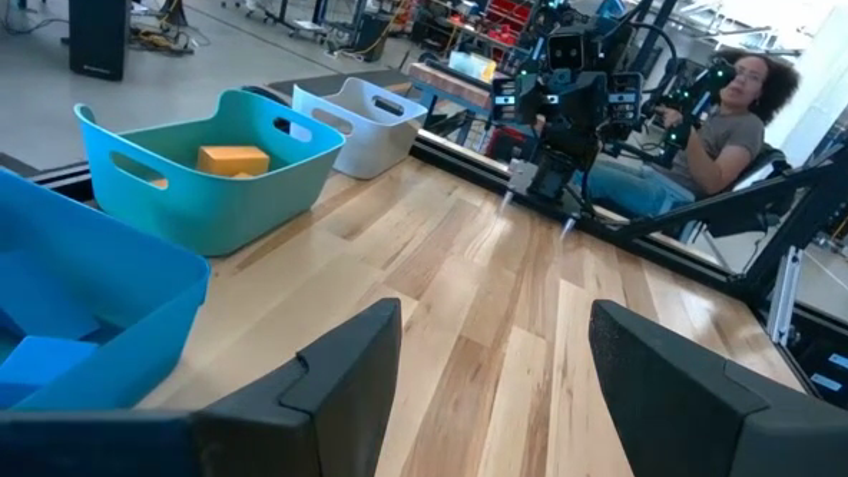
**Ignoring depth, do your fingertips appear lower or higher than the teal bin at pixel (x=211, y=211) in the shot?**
Lower.

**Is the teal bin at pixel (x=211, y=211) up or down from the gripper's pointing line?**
down

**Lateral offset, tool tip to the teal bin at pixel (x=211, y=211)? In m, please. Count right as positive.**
-0.191

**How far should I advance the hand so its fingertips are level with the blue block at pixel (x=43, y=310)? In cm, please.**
13.2

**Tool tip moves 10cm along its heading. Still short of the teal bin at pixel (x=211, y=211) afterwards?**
Yes.

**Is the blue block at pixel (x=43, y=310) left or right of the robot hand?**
left

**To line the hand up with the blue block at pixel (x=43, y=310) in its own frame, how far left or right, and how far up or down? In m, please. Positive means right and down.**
(-0.246, 0.069)

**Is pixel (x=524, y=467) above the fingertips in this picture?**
No.

